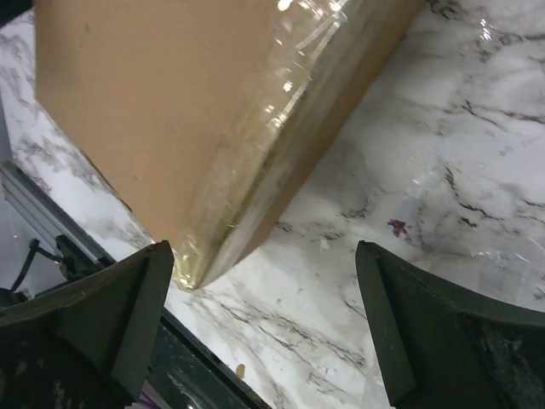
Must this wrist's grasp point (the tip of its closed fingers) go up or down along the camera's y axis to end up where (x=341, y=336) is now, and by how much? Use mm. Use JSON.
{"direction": "down", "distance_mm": 63}

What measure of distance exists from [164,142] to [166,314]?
25.1cm

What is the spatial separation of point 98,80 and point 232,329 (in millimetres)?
210

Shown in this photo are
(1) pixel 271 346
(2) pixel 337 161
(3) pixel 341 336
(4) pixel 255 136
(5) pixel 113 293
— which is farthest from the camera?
(1) pixel 271 346

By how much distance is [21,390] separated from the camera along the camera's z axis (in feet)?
0.213

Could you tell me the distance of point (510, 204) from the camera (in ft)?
0.444

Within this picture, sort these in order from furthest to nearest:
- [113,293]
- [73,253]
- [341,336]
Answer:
[73,253], [341,336], [113,293]

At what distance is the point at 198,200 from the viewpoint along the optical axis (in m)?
0.151

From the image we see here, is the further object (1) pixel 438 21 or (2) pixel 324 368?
(2) pixel 324 368

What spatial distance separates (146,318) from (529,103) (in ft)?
0.531

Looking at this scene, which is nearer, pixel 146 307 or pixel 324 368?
pixel 146 307

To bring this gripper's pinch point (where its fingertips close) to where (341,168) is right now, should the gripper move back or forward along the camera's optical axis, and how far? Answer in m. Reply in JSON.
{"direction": "forward", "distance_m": 0.027}

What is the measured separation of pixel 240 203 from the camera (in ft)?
0.450

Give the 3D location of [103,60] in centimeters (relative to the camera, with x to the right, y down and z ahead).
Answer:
(-8.5, -7.2, 16.3)

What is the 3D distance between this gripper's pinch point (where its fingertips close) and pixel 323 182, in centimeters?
5.8

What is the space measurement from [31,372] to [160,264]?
2.84 inches

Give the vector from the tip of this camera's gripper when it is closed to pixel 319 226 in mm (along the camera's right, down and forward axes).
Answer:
(32, -8, 47)

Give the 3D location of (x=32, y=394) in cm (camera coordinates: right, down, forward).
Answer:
(-5.0, 3.9, 6.8)

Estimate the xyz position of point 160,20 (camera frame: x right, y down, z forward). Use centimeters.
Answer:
(-4.6, -7.5, 13.2)

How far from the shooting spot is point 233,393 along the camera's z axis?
0.314 m

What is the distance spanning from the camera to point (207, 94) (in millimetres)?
129

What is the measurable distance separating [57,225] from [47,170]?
0.082 m

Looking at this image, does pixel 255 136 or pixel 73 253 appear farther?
pixel 73 253

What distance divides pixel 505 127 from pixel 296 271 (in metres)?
0.138

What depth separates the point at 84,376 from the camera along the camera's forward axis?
8.3 cm

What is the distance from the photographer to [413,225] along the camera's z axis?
16.2 cm

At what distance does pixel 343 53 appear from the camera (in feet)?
0.332
